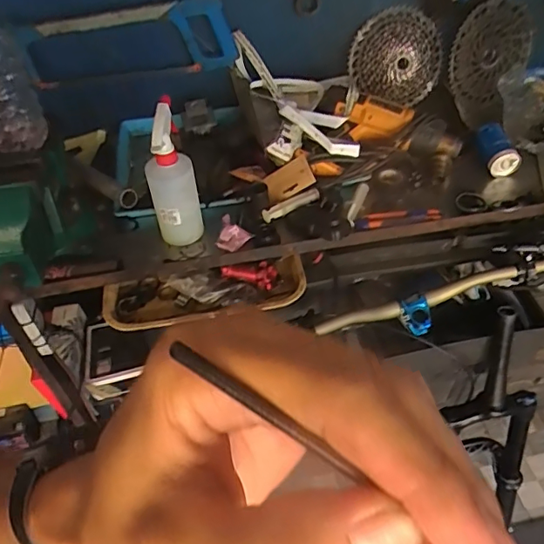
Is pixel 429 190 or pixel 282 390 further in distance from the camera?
pixel 429 190

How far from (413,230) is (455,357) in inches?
9.38

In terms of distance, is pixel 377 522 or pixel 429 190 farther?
pixel 429 190

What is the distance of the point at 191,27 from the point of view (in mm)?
873

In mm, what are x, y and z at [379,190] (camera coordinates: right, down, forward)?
(191, -145, 909)

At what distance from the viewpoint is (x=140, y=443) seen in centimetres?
14.2

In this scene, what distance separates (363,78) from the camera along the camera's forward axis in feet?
3.38

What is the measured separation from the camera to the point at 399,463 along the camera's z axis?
11.5 centimetres

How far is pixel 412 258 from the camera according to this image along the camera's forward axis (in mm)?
957

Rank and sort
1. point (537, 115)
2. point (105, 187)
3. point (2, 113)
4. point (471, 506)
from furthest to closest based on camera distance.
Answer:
point (537, 115), point (105, 187), point (2, 113), point (471, 506)

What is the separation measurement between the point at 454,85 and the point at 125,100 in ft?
2.14

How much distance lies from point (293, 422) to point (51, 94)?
3.247 feet

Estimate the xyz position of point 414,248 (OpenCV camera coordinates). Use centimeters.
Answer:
(26.0, -4.4, 93.4)

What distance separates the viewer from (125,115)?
3.422 ft

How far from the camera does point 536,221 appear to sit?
93.1cm

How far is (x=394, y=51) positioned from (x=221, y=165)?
398mm

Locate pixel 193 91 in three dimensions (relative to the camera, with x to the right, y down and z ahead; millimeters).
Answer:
(-155, -358, 1014)

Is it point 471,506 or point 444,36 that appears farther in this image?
point 444,36

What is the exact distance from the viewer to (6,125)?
0.77 m

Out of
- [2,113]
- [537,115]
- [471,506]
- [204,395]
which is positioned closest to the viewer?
[471,506]

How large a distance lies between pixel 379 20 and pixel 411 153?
0.27 meters

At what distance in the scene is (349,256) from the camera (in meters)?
0.94

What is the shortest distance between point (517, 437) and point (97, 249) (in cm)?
87.2
